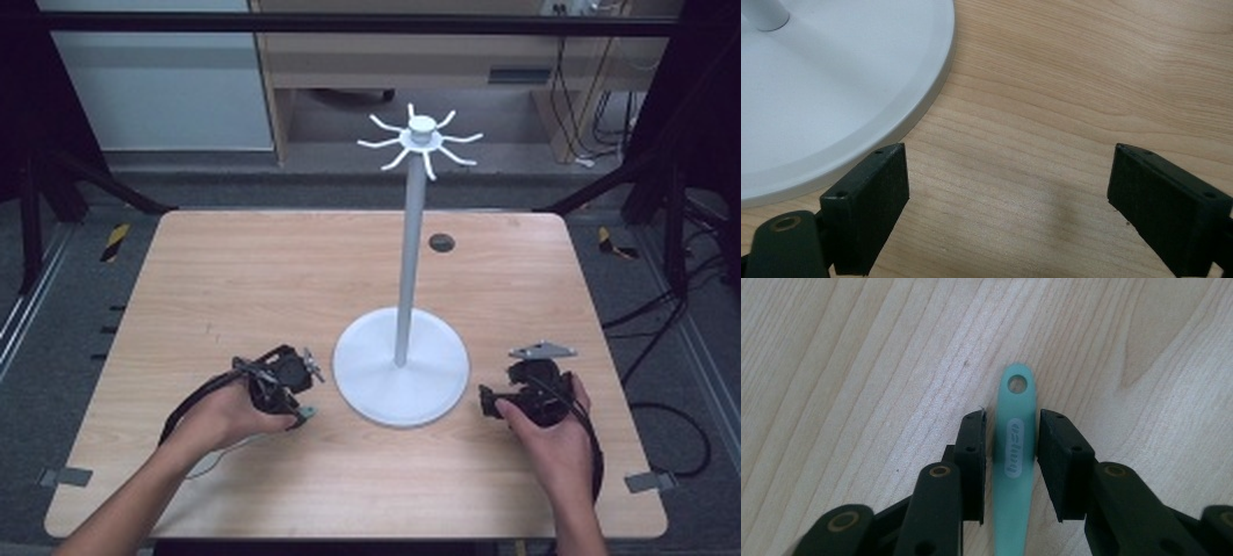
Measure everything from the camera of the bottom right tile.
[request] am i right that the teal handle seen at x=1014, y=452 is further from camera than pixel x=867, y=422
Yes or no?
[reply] No.
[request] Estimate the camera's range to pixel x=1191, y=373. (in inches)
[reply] 4.2 inches from the camera.
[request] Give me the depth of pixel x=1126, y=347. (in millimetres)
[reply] Roughly 107 millimetres.
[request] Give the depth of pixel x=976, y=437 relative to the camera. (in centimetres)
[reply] Approximately 7.8 centimetres.
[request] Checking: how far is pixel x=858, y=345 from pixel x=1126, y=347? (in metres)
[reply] Around 0.117 metres.
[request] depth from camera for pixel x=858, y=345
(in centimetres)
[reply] It's 11.1 centimetres away.
